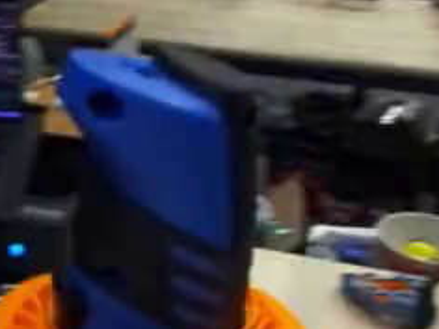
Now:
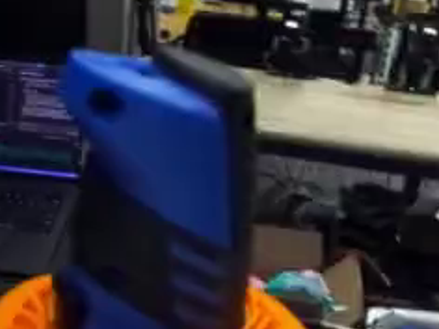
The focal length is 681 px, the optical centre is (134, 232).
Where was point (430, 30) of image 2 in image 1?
out of view
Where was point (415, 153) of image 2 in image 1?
[358, 62]
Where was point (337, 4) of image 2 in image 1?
out of view
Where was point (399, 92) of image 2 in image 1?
out of view
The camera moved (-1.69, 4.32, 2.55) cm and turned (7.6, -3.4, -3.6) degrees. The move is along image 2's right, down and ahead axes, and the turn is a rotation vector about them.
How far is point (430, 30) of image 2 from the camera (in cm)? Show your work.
Match in image 1: out of view, so can't triangulate
Depth ≈ 257.4 cm
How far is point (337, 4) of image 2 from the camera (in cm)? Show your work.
Match in image 1: out of view, so can't triangulate
Depth ≈ 460.5 cm
